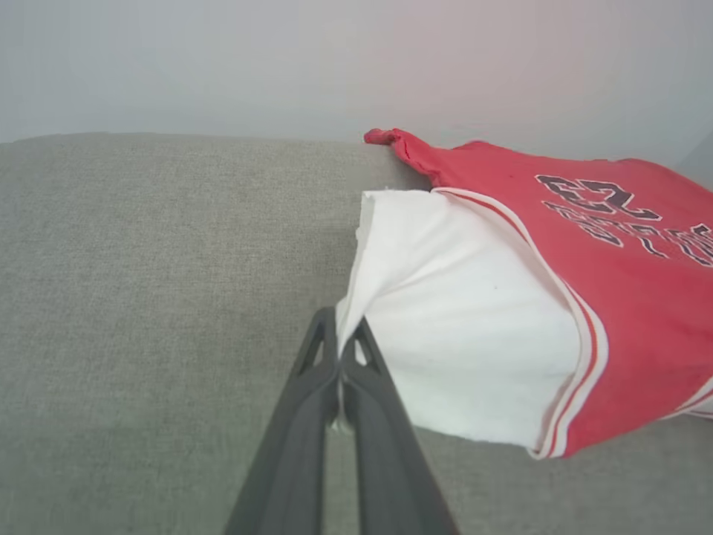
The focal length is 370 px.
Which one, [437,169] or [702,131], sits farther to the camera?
[702,131]

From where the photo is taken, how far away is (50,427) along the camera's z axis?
168mm

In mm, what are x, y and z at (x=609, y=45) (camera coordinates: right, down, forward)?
(304, -266, 422)

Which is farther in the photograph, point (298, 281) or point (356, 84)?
point (356, 84)

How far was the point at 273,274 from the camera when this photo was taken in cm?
23.6

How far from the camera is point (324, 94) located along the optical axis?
1.471ft

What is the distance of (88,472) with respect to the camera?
161mm

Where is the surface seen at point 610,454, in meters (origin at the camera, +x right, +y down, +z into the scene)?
(0.141, 0.104, 0.202)

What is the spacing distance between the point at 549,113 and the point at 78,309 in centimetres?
57.0

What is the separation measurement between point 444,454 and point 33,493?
0.645 feet

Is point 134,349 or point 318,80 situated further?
point 318,80

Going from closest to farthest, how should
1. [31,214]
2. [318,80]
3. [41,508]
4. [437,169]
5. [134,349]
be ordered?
1. [41,508]
2. [134,349]
3. [31,214]
4. [437,169]
5. [318,80]

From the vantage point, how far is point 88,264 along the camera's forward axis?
0.737 ft

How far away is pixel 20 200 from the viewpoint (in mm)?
257

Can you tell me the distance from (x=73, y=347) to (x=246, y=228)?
0.125m

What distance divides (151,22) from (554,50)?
1.514 feet

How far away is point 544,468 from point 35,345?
284 mm

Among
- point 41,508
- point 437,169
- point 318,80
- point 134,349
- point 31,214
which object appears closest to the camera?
point 41,508

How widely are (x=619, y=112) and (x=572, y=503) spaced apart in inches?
20.89

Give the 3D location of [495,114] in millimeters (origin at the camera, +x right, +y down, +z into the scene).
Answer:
(188, -208, 489)

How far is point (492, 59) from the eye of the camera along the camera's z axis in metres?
0.428

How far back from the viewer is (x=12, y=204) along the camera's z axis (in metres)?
0.254

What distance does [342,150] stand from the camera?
33.3 cm
